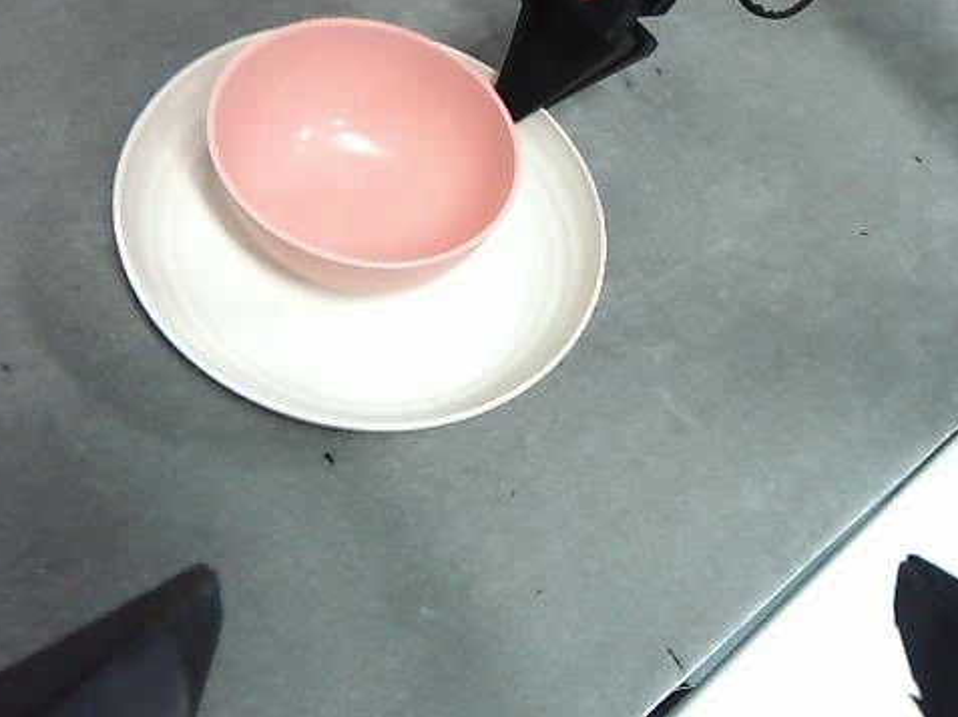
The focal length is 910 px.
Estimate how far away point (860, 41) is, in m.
0.590
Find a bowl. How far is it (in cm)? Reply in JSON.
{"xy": [360, 141], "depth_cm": 42.7}
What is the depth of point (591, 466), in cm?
39.2
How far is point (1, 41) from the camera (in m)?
0.417
